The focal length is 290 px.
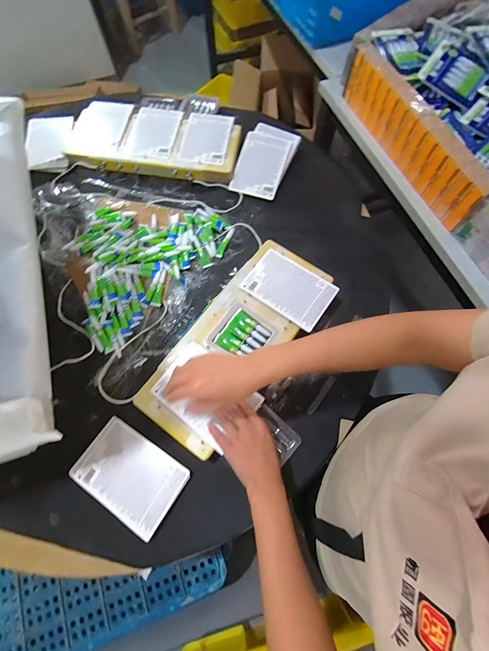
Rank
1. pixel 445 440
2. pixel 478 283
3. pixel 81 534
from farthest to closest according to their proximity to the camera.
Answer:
pixel 478 283
pixel 81 534
pixel 445 440

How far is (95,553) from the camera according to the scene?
1.528ft

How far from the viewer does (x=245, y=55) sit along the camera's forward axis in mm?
1971

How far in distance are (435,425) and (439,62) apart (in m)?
0.89

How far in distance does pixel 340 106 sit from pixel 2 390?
1.03 metres

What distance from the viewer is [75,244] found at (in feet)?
2.15

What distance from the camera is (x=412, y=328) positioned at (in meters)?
0.35

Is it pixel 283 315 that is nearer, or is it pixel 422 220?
pixel 283 315

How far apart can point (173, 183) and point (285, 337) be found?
492 mm

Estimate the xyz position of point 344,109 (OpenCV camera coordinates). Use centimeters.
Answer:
(28.2, -60.7, 81.8)

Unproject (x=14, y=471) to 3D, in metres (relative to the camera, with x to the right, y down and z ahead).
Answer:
(-0.388, 0.247, 0.491)

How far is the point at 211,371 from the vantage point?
0.40 meters

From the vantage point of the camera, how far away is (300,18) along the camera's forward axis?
904mm

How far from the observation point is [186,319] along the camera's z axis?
1.995 feet

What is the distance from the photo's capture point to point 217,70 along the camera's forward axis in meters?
2.05

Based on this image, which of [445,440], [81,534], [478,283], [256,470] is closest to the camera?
[445,440]

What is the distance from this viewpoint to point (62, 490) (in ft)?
1.61

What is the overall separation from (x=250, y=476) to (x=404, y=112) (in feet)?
2.72

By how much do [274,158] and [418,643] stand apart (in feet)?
2.70

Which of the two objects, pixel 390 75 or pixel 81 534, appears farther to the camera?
pixel 390 75

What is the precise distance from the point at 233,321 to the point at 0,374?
365 mm

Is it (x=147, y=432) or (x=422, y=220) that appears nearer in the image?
(x=147, y=432)

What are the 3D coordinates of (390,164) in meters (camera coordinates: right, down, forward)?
(0.369, -0.408, 0.734)
